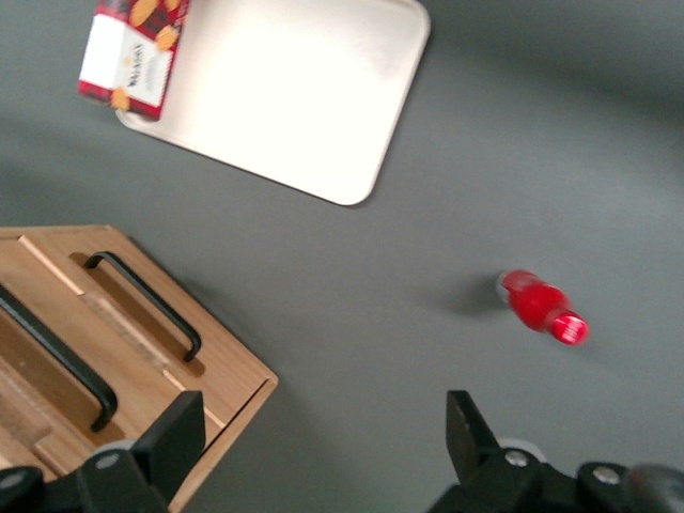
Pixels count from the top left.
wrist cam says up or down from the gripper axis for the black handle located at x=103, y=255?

up

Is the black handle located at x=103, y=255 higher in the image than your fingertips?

yes

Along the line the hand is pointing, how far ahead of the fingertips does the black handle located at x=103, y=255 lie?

324 mm

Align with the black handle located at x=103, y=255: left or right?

left

